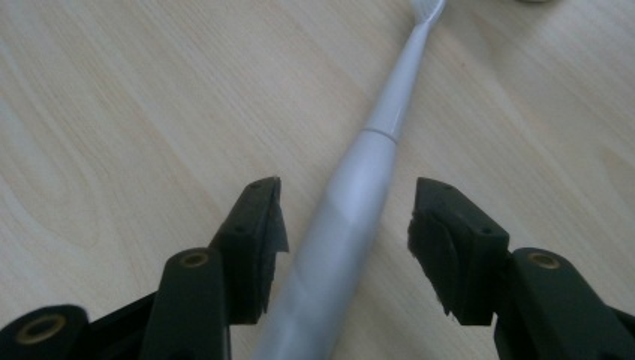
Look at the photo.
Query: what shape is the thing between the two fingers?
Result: long, thin and tapered
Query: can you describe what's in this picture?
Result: a slim white object that looks like an electric toothbrush lies on a pale wood-grain surface. two black gripper fingers sit on either side of it, open and not yet closed around it. a bit of something else is just visible at the top edge.
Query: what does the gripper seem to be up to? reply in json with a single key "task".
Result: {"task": "picking up the object lying between its fingers"}
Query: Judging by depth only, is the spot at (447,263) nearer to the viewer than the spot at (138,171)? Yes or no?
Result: yes
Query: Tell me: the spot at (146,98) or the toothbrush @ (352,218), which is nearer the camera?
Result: toothbrush @ (352,218)
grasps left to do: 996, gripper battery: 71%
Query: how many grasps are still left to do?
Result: there are 996 grasps left to do.
